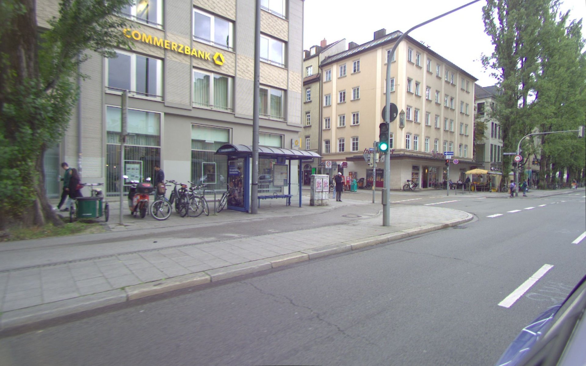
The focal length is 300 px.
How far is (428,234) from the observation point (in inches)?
337

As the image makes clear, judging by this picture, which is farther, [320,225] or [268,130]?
[268,130]

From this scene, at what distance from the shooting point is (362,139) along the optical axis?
1418 inches

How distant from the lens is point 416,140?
34.5 metres

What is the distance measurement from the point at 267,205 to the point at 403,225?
719 cm

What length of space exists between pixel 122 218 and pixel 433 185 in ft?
119

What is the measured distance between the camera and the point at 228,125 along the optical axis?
18.9 meters

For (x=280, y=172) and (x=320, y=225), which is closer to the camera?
(x=320, y=225)

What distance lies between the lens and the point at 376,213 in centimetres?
1251

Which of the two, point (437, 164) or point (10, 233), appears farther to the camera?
point (437, 164)

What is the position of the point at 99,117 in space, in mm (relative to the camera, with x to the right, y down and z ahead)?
(-8946, -2822, 14277)

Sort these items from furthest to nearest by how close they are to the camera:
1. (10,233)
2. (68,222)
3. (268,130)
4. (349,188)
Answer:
(349,188), (268,130), (68,222), (10,233)

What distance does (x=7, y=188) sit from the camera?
259 inches

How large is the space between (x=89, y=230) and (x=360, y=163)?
3182 cm

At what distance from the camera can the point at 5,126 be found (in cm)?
682

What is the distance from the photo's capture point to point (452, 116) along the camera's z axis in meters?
40.2

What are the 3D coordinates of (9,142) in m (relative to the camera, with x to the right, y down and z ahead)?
(-6.31, -0.80, 6.84)

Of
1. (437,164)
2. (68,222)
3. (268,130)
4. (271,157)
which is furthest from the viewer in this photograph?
(437,164)

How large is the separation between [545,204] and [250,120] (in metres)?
18.7

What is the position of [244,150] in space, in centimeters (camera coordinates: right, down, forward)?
(-171, -106, 1147)

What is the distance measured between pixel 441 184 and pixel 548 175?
73.8 feet

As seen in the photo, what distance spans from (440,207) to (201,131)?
1394 centimetres

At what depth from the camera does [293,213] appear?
11.9 metres
